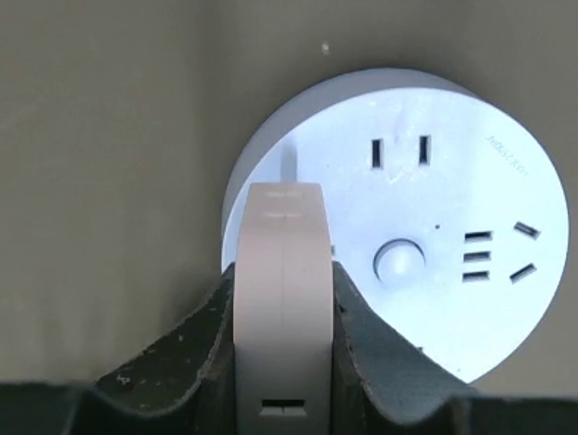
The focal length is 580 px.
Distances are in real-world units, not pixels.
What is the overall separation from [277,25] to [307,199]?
0.062 metres

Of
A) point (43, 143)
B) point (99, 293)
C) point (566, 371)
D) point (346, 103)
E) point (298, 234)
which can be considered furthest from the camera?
point (566, 371)

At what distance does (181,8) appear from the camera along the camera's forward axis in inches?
5.93

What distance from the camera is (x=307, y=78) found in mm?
162

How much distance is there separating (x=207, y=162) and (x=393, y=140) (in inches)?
2.22

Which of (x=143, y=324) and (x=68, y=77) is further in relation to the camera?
(x=143, y=324)

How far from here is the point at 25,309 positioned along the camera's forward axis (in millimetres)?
184

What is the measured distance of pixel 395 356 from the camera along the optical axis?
0.086m

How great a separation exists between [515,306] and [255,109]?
0.098m

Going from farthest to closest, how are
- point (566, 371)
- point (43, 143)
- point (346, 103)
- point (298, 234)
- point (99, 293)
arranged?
1. point (566, 371)
2. point (99, 293)
3. point (43, 143)
4. point (346, 103)
5. point (298, 234)

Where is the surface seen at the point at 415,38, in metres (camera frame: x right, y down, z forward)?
(0.036, -0.051, 0.161)

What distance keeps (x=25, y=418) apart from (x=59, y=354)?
173 millimetres

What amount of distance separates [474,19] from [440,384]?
0.396 ft

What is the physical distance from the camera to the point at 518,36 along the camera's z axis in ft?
0.536

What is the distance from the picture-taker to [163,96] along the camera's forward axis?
0.525 feet

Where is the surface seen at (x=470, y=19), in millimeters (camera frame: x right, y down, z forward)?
(52, -56, 160)

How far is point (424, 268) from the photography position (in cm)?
16.3

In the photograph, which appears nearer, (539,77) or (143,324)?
(539,77)

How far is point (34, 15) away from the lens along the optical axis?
14.8 cm

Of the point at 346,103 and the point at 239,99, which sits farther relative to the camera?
the point at 239,99

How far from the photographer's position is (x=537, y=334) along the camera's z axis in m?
0.212

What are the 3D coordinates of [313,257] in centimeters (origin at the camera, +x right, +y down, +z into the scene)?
(0.4, 0.7, 9.9)

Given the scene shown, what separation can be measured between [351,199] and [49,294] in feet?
0.331
